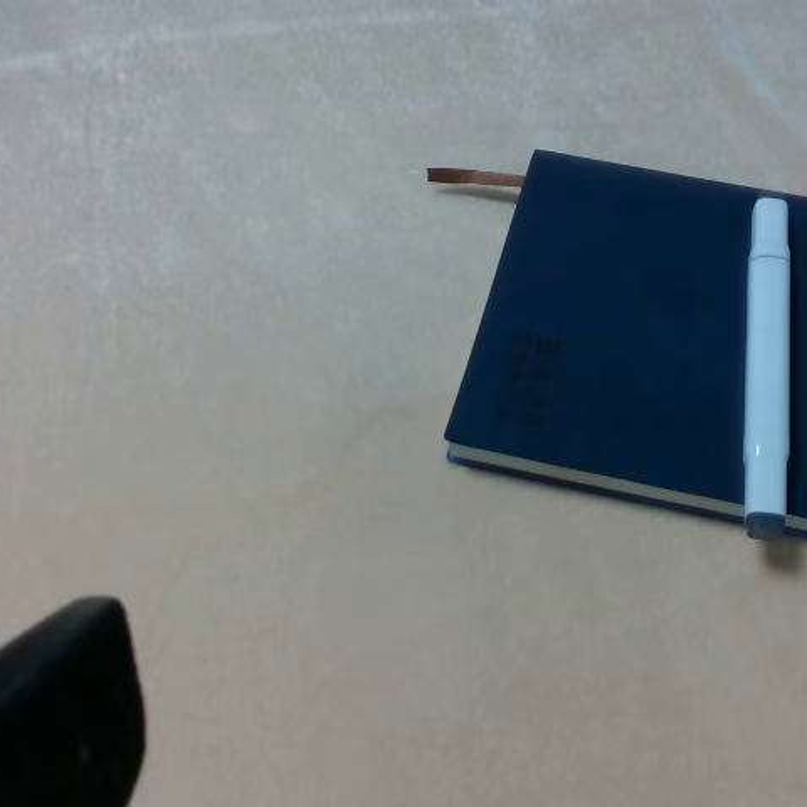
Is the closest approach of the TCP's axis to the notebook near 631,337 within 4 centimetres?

no

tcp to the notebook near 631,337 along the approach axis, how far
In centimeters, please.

27 centimetres

